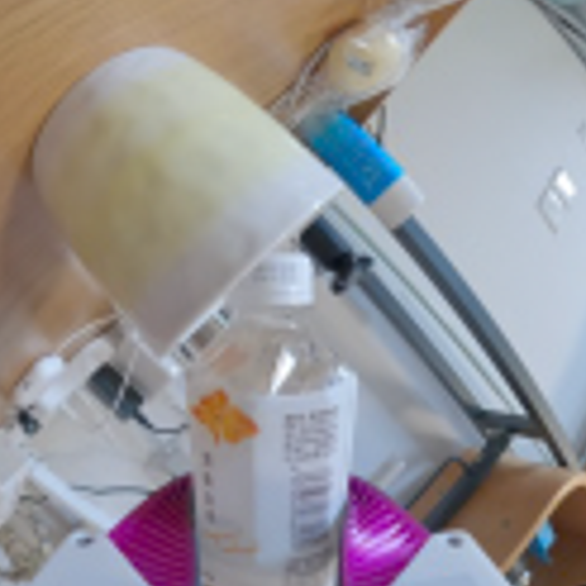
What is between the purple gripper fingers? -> A clear bottle with a white cap
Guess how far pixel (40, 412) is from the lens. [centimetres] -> 35.6 centimeters.
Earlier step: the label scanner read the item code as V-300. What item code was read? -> V-300
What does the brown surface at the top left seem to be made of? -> It seems to be made of wood.
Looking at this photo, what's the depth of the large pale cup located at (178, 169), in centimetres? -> 10.5 centimeters.
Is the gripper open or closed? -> The gripper is closed around a bottle, with its fingers held apart by it.
